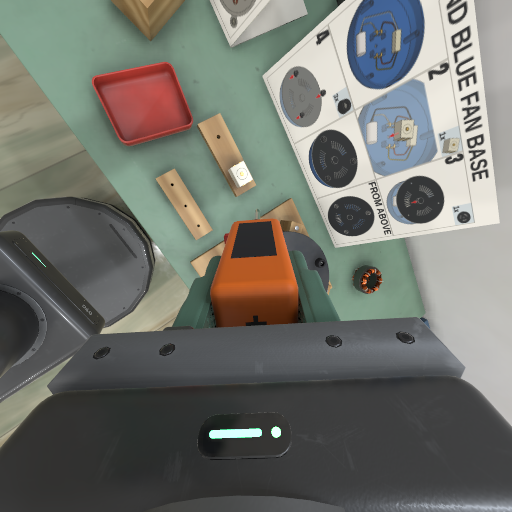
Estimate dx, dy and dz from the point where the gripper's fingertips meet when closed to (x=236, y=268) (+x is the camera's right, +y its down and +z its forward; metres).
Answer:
(-0.011, 0.000, -0.047)

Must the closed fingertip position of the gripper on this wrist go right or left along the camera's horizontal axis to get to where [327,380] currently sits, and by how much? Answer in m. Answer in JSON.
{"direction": "right", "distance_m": 0.017}

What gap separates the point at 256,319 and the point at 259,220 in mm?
101

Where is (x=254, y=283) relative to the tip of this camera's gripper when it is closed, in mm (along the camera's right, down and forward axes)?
(-1, 6, -60)

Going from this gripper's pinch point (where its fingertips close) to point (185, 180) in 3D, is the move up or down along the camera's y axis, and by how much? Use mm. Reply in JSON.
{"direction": "up", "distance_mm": 156}

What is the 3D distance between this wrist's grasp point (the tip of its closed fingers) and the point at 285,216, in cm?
38.2

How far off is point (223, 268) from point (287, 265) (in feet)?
0.109

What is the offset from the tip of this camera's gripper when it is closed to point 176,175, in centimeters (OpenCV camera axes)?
(-15.0, -15.8, 26.4)

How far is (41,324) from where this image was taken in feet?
1.361

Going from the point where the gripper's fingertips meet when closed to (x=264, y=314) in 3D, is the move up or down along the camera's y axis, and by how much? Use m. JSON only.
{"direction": "down", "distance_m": 0.021}

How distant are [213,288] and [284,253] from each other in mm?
47

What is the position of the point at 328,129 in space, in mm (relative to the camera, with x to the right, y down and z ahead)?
(144, -251, 451)

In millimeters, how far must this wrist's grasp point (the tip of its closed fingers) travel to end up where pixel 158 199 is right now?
351

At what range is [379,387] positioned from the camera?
5.3 cm

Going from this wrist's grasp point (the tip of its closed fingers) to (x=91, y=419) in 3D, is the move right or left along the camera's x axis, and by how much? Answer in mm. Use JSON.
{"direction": "left", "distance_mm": 38}

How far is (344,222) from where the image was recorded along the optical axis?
1.796 feet

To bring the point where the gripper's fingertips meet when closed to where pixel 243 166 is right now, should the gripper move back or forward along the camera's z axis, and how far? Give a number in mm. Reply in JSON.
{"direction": "forward", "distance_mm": 284}

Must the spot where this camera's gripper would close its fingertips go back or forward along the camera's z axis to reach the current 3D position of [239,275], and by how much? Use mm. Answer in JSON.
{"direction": "back", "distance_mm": 54}

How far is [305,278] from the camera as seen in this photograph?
12.2 cm

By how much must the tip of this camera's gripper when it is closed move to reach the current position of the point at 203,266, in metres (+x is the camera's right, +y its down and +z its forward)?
(-0.112, 0.015, 0.316)
